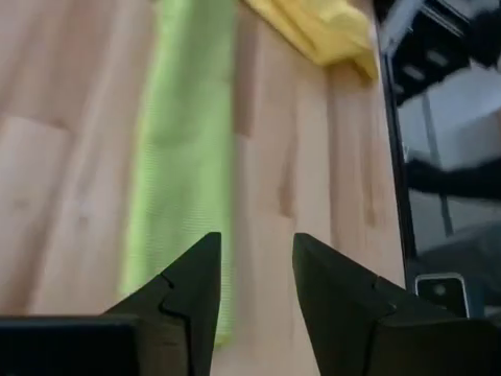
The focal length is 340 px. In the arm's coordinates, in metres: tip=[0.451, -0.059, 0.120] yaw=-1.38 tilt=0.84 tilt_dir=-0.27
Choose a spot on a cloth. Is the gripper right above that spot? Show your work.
Cloth: pixel (182, 172)
Going straight down, the gripper lands at: (156, 289)
Offset right in the picture ~ 0.011 m
Offset up in the picture ~ 0.084 m
Picture right, in the arm's axes = (cos(yaw), sin(yaw)) = (cos(-1.38), sin(-1.38)) = (0.190, -0.982)
Picture up, in the arm's axes = (-sin(yaw), cos(yaw)) = (0.982, 0.190)
Move = offset right * picture right + offset up * picture up = 0.011 * (0.190, -0.982) + 0.084 * (0.982, 0.190) = (0.085, 0.005) m
New position = tip + move = (0.451, -0.059) + (0.085, 0.005) = (0.536, -0.054) m
Distance to move = sqrt(0.085**2 + 0.005**2) = 0.085 m
Lined up (within 0.02 m)? 0.085 >= 0.02, so no
